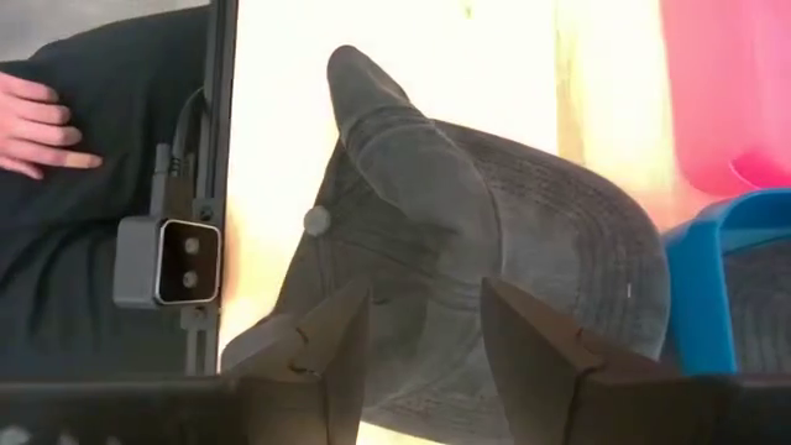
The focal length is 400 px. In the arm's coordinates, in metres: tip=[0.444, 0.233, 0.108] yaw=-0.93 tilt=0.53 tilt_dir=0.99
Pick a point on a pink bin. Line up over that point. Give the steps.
Pink bin: pixel (726, 35)
Going straight down, the gripper lands at: (447, 289)
Offset right in the image ≈ 0.144 m
Offset up in the image ≈ 0.133 m
Image right, in the arm's axes = (cos(yaw), sin(yaw)) = (cos(-0.93), sin(-0.93)) = (0.598, -0.802)
Image up, in the arm's axes = (-sin(yaw), cos(yaw)) = (0.802, 0.598)
Move = offset right · image right + offset up · image up = 0.144 · (0.598, -0.802) + 0.133 · (0.802, 0.598) = (0.193, -0.036) m
Target = tip + move = (0.444, 0.233) + (0.193, -0.036) = (0.637, 0.197) m
Distance to move = √(0.193² + (-0.036)²) = 0.196 m
Already lined up (within 0.02 m)? 0.196 ≥ 0.02, so no
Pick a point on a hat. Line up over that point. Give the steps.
Hat: pixel (451, 208)
Going straight down, the gripper lands at: (447, 289)
Offset right in the image ≈ 0.002 m
Offset up in the image ≈ 0.035 m
Image right, in the arm's axes = (cos(yaw), sin(yaw)) = (cos(-0.93), sin(-0.93)) = (0.598, -0.802)
Image up, in the arm's axes = (-sin(yaw), cos(yaw)) = (0.802, 0.598)
Move = offset right · image right + offset up · image up = 0.002 · (0.598, -0.802) + 0.035 · (0.802, 0.598) = (0.029, 0.019) m
Target = tip + move = (0.444, 0.233) + (0.029, 0.019) = (0.473, 0.252) m
Distance to move = √(0.029² + 0.019²) = 0.035 m
Already lined up (within 0.02 m)? 0.035 ≥ 0.02, so no
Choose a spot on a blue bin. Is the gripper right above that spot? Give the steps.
Blue bin: pixel (739, 223)
Going straight down, the gripper lands at: (447, 289)
Offset right in the image ≈ 0.136 m
Offset up in the image ≈ 0.032 m
Image right, in the arm's axes = (cos(yaw), sin(yaw)) = (cos(-0.93), sin(-0.93)) = (0.598, -0.802)
Image up, in the arm's axes = (-sin(yaw), cos(yaw)) = (0.802, 0.598)
Move = offset right · image right + offset up · image up = 0.136 · (0.598, -0.802) + 0.032 · (0.802, 0.598) = (0.107, -0.090) m
Target = tip + move = (0.444, 0.233) + (0.107, -0.090) = (0.551, 0.143) m
Distance to move = √(0.107² + (-0.090)²) = 0.140 m
Lined up (within 0.02 m)? 0.140 ≥ 0.02, so no
